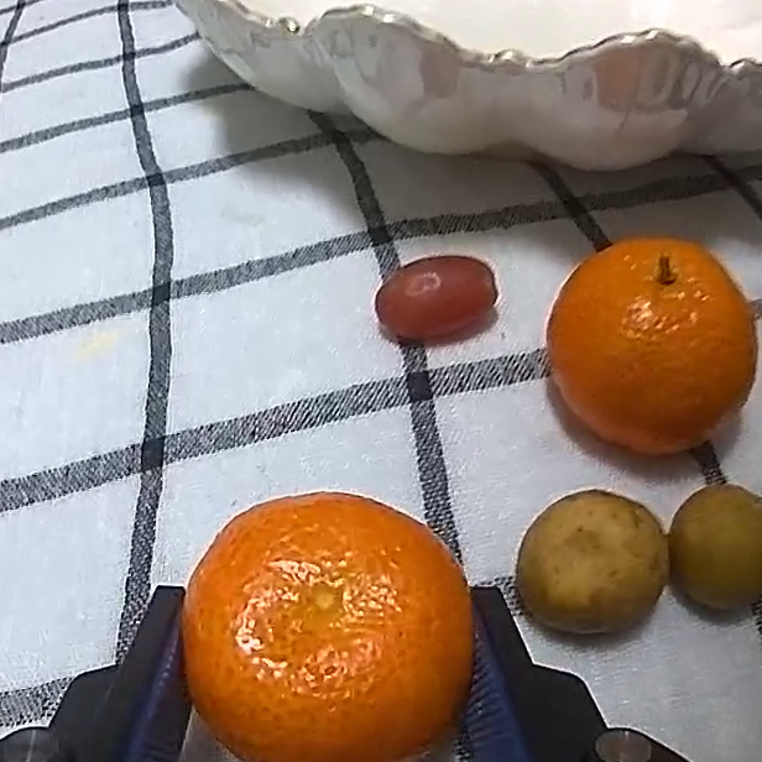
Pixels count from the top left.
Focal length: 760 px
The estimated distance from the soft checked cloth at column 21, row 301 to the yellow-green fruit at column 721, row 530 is 7.3 in.
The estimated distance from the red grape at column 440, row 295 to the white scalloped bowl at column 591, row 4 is 8.1 in.
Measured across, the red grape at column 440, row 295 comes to 0.8 in.
